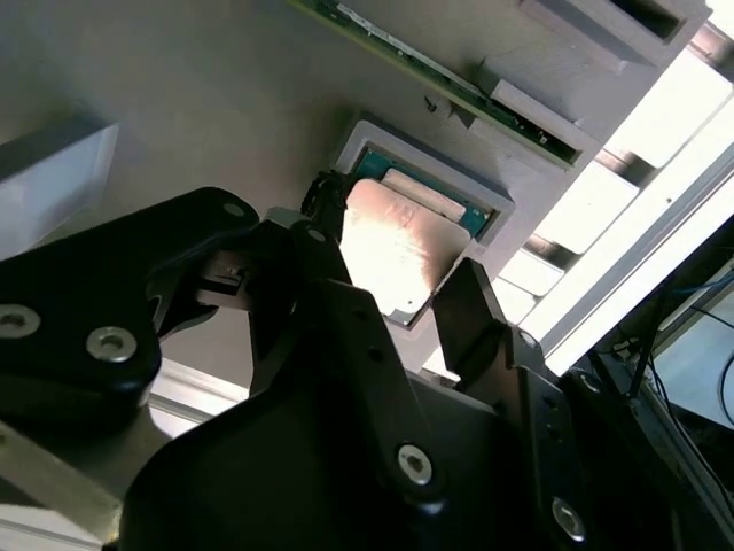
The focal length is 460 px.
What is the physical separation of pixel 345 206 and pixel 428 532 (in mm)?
96

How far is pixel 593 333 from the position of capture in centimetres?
19.5

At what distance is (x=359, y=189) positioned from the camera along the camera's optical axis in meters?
0.139

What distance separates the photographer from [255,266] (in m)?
0.112

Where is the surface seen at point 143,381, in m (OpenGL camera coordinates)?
(-0.031, -0.016, -0.064)

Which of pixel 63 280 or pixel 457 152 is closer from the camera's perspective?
pixel 63 280

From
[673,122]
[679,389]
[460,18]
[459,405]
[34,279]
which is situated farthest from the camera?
[679,389]

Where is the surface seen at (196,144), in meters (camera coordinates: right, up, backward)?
(-0.055, 0.042, -0.147)

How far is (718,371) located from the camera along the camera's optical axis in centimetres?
113.6

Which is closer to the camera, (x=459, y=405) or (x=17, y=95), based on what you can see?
(x=459, y=405)

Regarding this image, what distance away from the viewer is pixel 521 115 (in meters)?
0.119

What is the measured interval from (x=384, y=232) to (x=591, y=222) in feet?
0.264

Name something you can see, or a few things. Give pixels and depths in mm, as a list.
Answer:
- cpu [396,246]: 148 mm

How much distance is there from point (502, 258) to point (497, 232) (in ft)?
0.064

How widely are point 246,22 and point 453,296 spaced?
10.4 centimetres

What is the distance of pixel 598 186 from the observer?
16.0cm

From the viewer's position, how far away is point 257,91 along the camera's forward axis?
13.8 cm

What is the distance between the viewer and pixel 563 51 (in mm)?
130
